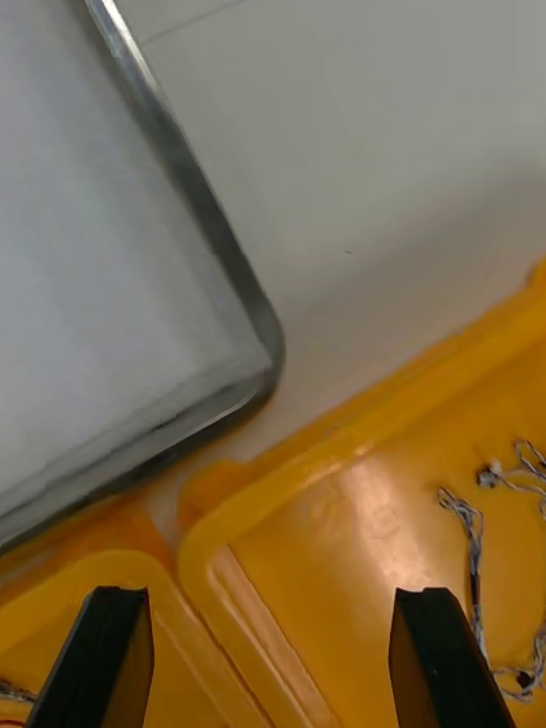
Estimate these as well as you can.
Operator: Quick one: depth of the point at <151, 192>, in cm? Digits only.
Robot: 26.4
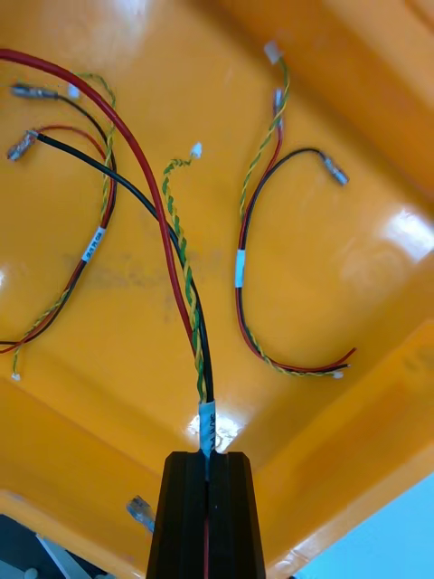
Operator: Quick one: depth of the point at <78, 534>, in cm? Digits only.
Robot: 21.1
